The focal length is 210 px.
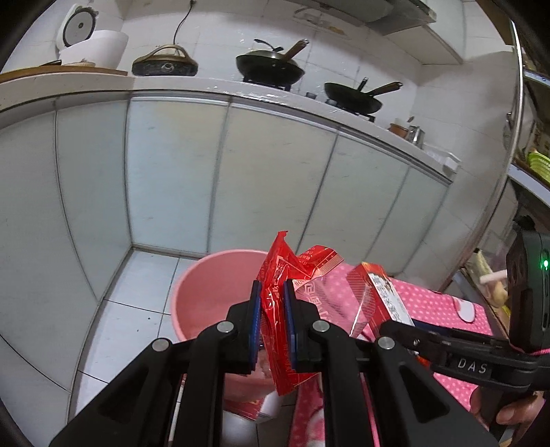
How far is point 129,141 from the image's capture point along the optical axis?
1.945 ft

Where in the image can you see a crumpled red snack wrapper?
(280,309)

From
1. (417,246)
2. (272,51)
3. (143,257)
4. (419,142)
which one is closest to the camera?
(272,51)

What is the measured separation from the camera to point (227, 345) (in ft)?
0.233

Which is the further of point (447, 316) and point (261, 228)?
point (261, 228)

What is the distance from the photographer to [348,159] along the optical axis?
74.6cm

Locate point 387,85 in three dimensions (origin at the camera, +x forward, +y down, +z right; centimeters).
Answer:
(58.8, -57.7, 44.2)

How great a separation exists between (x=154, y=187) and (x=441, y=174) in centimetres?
133.6

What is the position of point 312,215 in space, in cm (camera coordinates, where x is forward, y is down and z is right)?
(87.2, -7.4, 16.0)

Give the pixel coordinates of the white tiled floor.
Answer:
(137, 285)

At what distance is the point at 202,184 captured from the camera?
0.739 meters

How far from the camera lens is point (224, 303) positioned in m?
0.380

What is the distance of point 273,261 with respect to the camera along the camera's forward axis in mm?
139

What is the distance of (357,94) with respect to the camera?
0.763 metres

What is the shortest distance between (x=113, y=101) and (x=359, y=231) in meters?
1.123

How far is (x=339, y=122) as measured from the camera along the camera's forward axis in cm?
65.4

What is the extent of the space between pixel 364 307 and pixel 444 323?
0.318m

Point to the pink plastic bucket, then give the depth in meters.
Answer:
[206, 292], 0.328 meters

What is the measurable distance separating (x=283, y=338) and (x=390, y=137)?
87.0 centimetres

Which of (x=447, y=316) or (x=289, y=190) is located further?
(x=289, y=190)
